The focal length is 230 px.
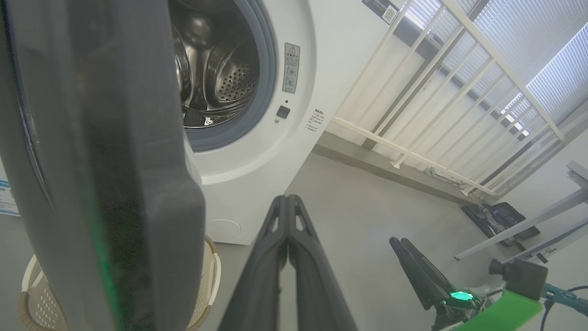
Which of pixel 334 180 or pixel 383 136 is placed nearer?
pixel 334 180

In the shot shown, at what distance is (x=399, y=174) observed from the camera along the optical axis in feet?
5.52

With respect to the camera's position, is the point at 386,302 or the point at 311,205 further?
the point at 311,205

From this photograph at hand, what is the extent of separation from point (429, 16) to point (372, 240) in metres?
1.20

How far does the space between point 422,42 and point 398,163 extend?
0.85 meters

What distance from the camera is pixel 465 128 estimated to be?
5.362 feet

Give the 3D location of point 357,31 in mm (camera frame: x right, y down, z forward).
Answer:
(103, -205, 361)

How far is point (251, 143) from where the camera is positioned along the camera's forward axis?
0.48 metres

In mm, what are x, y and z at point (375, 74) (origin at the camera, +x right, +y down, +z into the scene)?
(494, -509, 1359)

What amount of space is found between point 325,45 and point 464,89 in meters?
1.52

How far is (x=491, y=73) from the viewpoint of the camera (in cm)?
137.7

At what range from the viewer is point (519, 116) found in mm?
1578

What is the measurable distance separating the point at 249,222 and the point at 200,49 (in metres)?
0.43

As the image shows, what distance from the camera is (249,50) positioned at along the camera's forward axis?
14.58 inches

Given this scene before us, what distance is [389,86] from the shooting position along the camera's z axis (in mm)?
1421

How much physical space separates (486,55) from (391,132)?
27.37 inches

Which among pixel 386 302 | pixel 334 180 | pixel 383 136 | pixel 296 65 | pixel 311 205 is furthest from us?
pixel 383 136

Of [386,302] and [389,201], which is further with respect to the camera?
[389,201]

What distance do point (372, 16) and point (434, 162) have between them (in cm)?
179.6

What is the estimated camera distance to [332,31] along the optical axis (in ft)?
1.17

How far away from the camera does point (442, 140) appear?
168.8 cm

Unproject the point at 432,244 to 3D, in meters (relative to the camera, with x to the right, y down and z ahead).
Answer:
(0.777, 0.476, 1.253)

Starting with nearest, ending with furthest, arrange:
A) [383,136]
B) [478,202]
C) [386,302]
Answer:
[386,302], [383,136], [478,202]
